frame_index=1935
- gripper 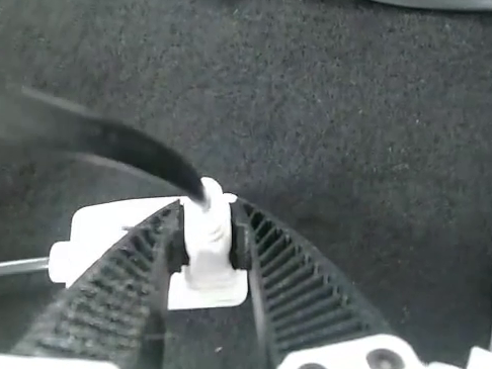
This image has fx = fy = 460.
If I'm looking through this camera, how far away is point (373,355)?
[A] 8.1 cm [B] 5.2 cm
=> A
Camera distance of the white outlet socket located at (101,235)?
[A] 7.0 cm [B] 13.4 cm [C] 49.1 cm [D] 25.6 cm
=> B
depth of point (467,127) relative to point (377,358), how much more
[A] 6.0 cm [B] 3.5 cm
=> A
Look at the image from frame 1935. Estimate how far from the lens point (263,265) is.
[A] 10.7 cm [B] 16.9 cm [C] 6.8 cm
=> A
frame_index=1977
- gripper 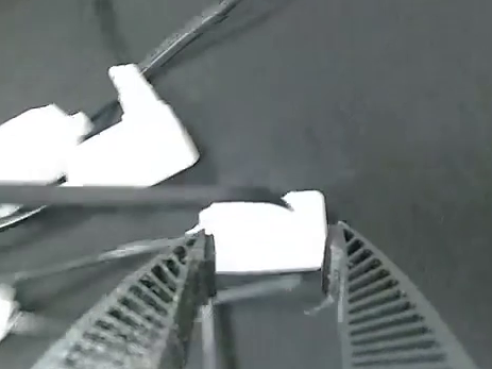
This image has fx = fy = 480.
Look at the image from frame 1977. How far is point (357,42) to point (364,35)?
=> 0.5 cm.
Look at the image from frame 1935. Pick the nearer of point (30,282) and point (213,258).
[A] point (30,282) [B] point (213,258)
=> B
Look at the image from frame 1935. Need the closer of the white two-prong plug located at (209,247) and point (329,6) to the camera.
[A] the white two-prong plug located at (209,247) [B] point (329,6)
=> A
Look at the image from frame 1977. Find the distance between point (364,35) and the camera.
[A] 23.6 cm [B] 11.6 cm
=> A
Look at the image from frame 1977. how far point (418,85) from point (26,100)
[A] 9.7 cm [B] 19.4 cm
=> B
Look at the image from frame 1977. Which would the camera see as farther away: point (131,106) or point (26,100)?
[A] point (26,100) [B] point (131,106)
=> A
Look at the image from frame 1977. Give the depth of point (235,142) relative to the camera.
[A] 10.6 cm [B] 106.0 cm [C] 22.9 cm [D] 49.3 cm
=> C
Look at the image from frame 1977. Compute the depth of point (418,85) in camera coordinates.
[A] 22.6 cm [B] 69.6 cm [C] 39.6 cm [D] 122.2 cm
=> A
